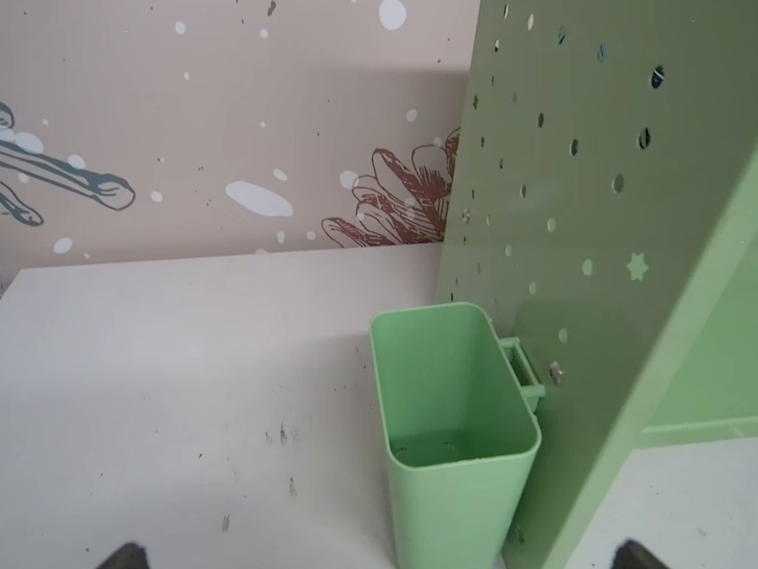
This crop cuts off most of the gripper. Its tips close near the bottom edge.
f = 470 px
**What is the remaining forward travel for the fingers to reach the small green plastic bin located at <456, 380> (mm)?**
159

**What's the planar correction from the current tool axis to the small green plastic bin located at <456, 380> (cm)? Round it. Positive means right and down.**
(5, 7)

